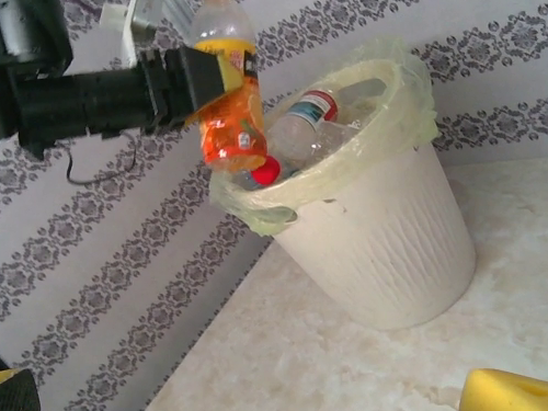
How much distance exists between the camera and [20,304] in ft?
2.380

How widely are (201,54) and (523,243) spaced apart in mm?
495

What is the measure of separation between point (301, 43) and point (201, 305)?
1.909ft

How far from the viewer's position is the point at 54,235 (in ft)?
2.509

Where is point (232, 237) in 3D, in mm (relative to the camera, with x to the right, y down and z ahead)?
(-97, 75, 1010)

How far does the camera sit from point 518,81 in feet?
2.113

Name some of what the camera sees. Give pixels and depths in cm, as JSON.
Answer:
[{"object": "pale-yellow bin", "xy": [389, 257], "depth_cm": 52.6}, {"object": "orange-labelled plastic bottle", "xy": [238, 134], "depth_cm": 42.8}]

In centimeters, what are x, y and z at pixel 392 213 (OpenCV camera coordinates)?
(13.4, 0.9, 49.7)

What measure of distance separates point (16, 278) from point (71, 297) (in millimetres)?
102

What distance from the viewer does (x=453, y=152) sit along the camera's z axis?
80.1cm

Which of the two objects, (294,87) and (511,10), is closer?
(511,10)

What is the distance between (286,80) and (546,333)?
64.1 cm

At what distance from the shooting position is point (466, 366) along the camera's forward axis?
20.37 inches

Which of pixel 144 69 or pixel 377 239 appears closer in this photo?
pixel 144 69

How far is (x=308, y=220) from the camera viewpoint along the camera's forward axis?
19.54 inches

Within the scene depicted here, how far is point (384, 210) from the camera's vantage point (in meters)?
0.492

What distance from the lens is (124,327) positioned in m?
0.844

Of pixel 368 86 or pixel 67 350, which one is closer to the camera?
pixel 368 86
